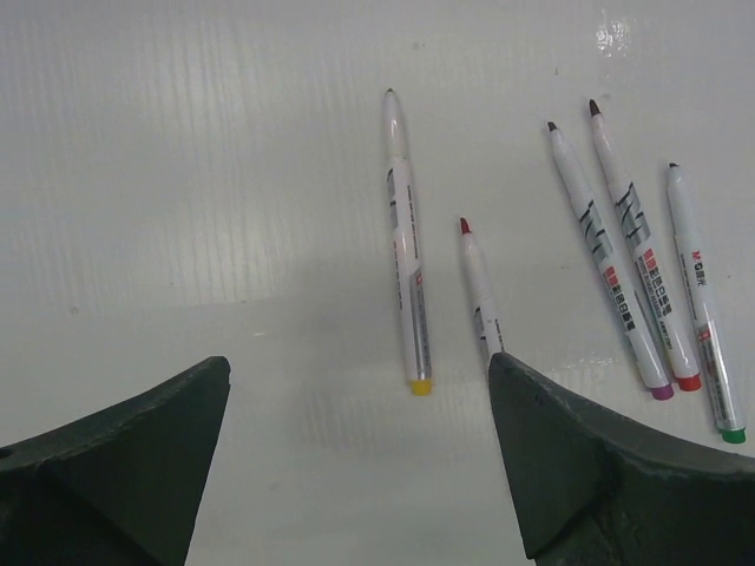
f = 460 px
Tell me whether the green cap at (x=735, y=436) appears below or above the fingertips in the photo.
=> In the photo, the green cap at (x=735, y=436) is below the fingertips.
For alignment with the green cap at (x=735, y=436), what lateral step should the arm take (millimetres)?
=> About 167 millimetres right, I think.
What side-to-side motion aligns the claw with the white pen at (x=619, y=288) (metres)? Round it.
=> Probably 0.11 metres right.
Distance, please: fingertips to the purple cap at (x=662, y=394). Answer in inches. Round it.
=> The fingertips are 6 inches from the purple cap at (x=662, y=394).
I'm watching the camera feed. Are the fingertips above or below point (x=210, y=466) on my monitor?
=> In the picture, the fingertips are above point (x=210, y=466).
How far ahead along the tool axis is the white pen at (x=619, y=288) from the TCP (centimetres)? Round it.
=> Estimated 5 centimetres.
